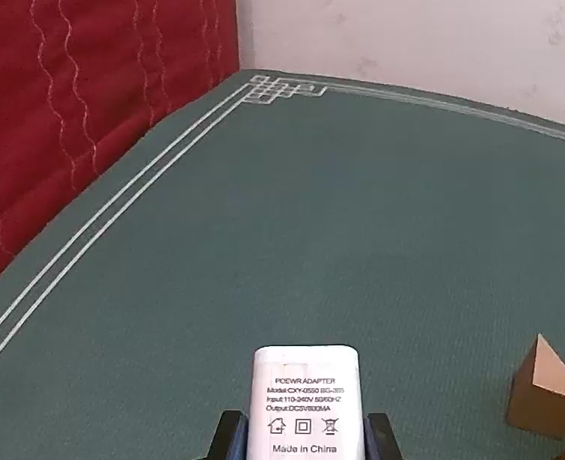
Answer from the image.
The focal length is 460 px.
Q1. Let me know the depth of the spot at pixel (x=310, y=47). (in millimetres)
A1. Roughly 536 mm.

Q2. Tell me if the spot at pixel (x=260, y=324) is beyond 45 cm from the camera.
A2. no

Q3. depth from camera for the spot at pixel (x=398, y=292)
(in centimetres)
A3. Close to 22.9 cm.

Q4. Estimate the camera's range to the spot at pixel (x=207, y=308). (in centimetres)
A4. 22.4 cm or so.

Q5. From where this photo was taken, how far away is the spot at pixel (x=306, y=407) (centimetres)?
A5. Maybe 10.7 cm.

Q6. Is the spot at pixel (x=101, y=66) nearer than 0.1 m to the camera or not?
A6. no

